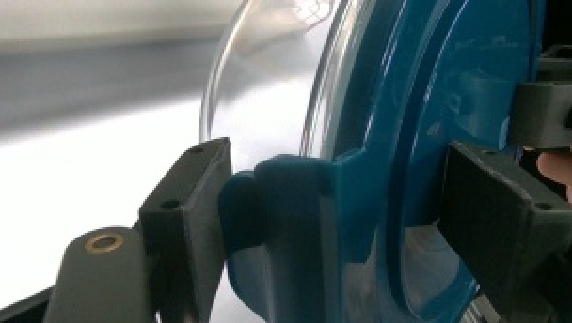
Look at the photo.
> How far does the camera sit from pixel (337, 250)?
Roughly 8.3 centimetres.
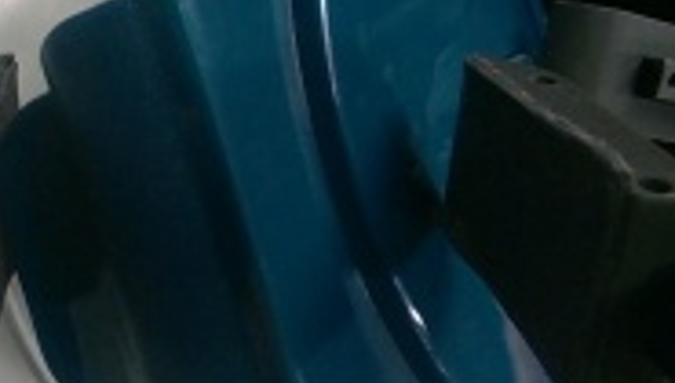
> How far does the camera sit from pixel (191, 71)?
Roughly 8.4 centimetres.
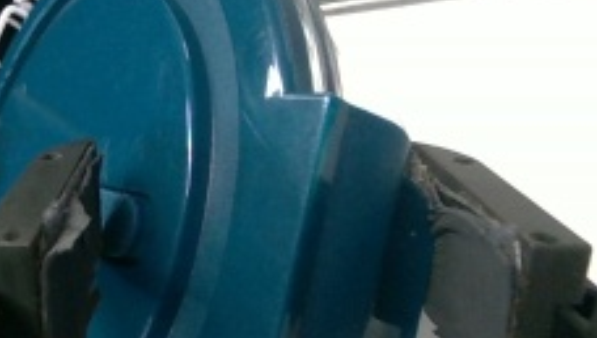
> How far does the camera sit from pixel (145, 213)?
Roughly 9.6 centimetres.
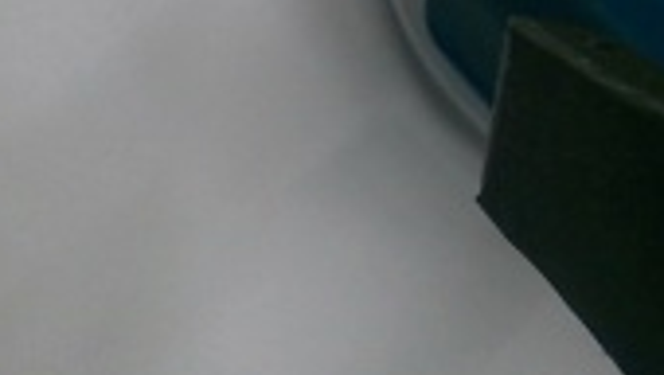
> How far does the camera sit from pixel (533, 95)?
Roughly 10.3 centimetres.
